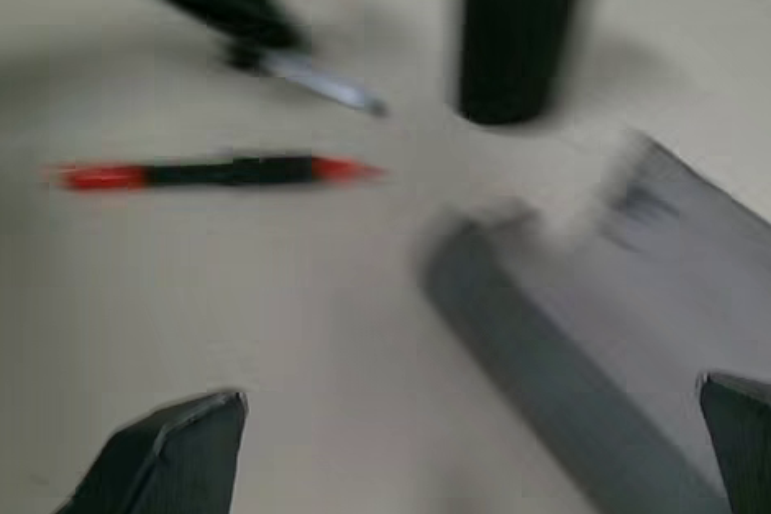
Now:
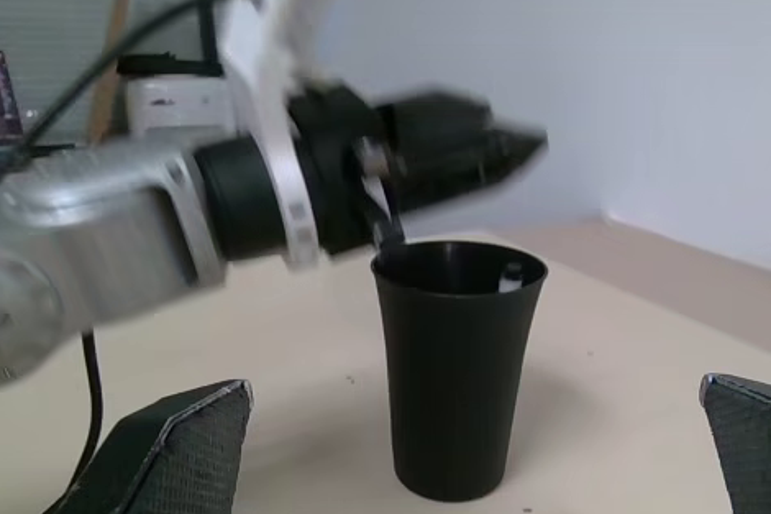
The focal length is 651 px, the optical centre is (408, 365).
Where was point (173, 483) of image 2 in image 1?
on the gripper
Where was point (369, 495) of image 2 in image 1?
[423, 114]
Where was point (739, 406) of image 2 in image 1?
on the gripper
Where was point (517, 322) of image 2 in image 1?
out of view
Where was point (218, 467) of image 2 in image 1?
on the gripper
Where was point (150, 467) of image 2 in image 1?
on the gripper
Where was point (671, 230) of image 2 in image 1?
out of view
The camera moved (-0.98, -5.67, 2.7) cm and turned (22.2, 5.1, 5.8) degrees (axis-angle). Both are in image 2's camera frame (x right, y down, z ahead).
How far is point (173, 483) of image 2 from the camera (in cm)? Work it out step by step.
In image 1: it moves with the camera, so can't triangulate
Depth ≈ 7.2 cm
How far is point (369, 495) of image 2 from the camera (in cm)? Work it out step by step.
In image 1: (423, 114)
Lens distortion: small
With the camera's turn undone = (423, 114) rotated by (-22.2, -5.1, -5.8) degrees = (354, 380)
Parallax in y = 380 - 495 = -115 px
Pixels from centre = 380 - 365 = 15 px
Depth = (focal length * move down - pixels from centre * move ahead) / parallax = (651 * (-5.67) - 15 * 2.7) / (-115) = (-3691.17 - 40.5) / (-115) = -3731.67 / (-115) = 32.4 cm
